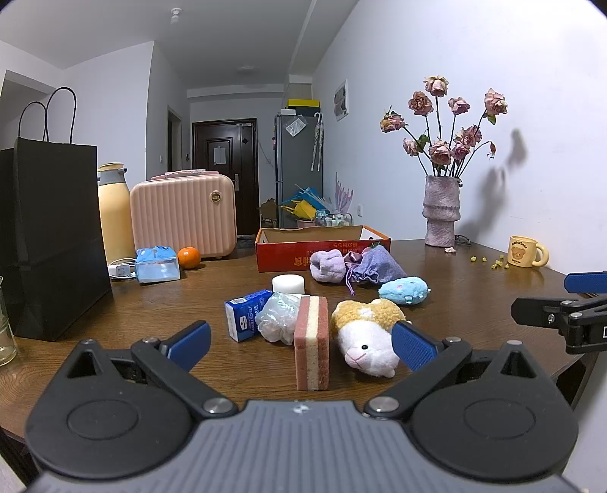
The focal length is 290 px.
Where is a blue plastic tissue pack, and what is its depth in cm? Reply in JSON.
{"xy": [241, 310], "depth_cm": 36.2}
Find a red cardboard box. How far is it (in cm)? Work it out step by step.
Location: (283, 250)
Edge pixels: (256, 250), (390, 246)
Apparent span = √((390 − 256)² + (250 − 246)²) = 134 px
Physical span ≈ 32.3 cm
Depth = focal length × physical span / apparent span = 290 × 32.3 / 134 = 69.9 cm
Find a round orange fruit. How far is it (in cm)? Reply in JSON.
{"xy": [188, 257], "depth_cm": 67.9}
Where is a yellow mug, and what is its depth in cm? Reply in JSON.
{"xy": [521, 248], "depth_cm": 62.6}
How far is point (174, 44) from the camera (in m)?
2.37
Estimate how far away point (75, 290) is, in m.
0.39
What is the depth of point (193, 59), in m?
2.90
